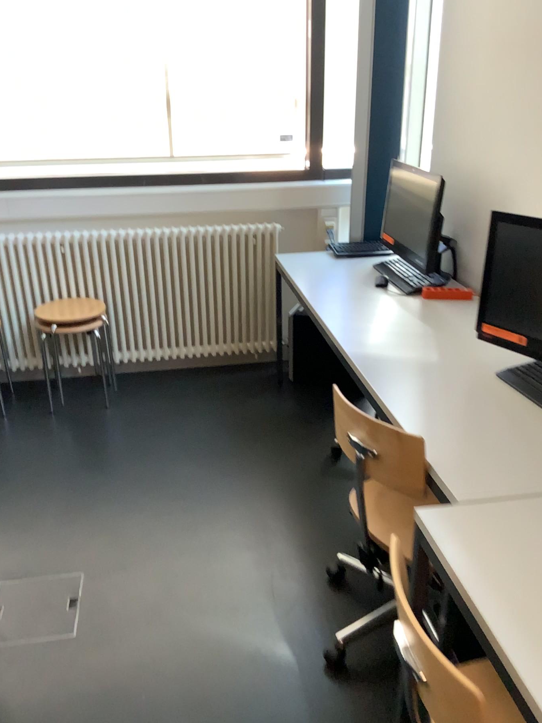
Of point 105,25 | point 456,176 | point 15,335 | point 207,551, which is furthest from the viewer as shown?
point 15,335

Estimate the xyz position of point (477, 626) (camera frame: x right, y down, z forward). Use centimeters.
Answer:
(34, 44, 106)

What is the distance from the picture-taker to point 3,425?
3176 millimetres

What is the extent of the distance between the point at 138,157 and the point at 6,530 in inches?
80.9

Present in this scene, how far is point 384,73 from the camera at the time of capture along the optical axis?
122 inches

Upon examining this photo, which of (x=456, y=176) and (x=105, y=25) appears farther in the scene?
(x=105, y=25)

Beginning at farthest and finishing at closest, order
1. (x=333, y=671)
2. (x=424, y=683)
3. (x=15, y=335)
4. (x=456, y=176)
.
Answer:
(x=15, y=335) → (x=456, y=176) → (x=333, y=671) → (x=424, y=683)

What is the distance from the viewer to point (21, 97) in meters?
3.30

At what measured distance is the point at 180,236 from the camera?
343 centimetres

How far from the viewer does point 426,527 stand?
50.1 inches

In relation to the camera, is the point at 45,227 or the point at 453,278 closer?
the point at 453,278

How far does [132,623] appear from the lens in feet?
6.53

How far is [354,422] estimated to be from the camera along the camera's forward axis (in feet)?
5.41

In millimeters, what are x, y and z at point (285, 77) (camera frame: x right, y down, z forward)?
(81, -1549, 3482)

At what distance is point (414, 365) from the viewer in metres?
2.01

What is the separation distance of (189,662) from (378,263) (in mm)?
1927

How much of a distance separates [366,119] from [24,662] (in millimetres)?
2718

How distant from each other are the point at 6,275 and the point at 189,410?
1.21m

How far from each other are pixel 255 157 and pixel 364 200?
2.33ft

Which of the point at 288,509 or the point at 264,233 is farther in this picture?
the point at 264,233

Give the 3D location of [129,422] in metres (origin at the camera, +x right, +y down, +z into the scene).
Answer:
(-0.70, 0.30, 3.17)

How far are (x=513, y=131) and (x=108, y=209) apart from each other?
2034 millimetres

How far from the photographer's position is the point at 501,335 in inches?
74.9
